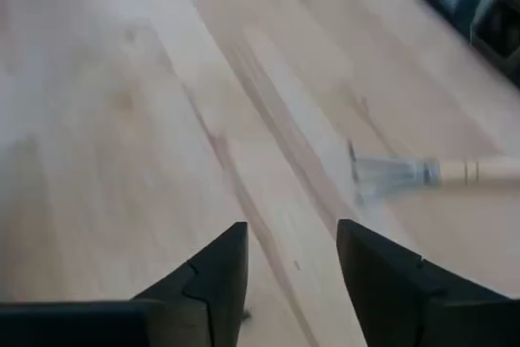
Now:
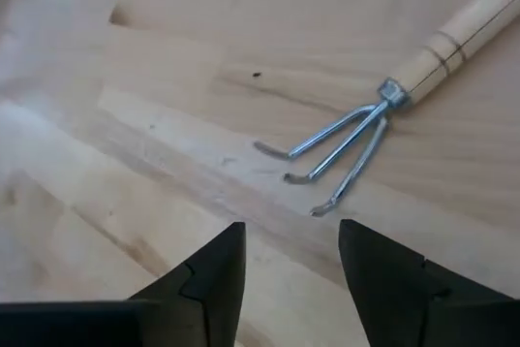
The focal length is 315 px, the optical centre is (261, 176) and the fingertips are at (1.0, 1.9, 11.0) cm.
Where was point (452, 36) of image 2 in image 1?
[480, 167]
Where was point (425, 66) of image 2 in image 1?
[457, 171]
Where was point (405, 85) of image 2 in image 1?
[442, 172]
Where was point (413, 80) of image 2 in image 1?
[447, 174]
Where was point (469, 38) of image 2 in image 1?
[485, 173]
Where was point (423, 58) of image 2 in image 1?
[460, 166]
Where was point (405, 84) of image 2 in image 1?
[442, 172]
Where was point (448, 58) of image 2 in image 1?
[469, 175]
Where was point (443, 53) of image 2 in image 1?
[469, 171]
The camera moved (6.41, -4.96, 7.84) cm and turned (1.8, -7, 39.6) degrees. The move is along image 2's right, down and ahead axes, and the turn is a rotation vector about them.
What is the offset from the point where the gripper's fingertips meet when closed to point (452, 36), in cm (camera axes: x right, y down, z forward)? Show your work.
Same point in image 1: (480, 167)
Lens distortion: small
With the camera's turn undone = (480, 167) rotated by (-1.8, 7, -39.6) degrees = (478, 13)
Shift in x = 478 - 452 = 26 px
Pixels from centre = 478 - 261 = 217 px
Depth = (focal length * move right - pixels from centre * move ahead) / shift = (315 * 6.41 - 217 * 7.84) / 26 = (2019.15 - 1701.28) / 26 = 317.87 / 26 = 12.2 cm
Right of the camera ~ 7.5 cm
Down from the camera ~ -5.6 cm
From the fingertips = (right, down, depth) - fingertips = (7.5, -5.6, 12.2) - (1.0, 1.9, 11.0) = (6.5, -7.5, 1.2) cm
Between the fingers? no
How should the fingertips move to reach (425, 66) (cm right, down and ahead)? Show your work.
Same point in image 1: (457, 171)
Lens distortion: small
With the camera's turn undone = (457, 171) rotated by (-1.8, 7, -39.6) degrees = (460, 34)
Shift in x = 460 - 425 = 35 px
Pixels from centre = 460 - 261 = 199 px
Depth = (focal length * move right - pixels from centre * move ahead) / shift = (315 * 6.41 - 199 * 7.84) / 35 = (2019.15 - 1560.16) / 35 = 458.99 / 35 = 13.1 cm
Right of the camera = (x - centre x) * depth / focal length = (425 - 261) * 13.1 / 315 = 6.8 cm
Down from the camera = (y - centre y) * depth / focal length = (66 - 176) * 13.1 / 315 = -4.6 cm
From the fingertips = (right, down, depth) - fingertips = (6.8, -4.6, 13.1) - (1.0, 1.9, 11.0) = (5.8, -6.5, 2.1) cm
Between the fingers? no
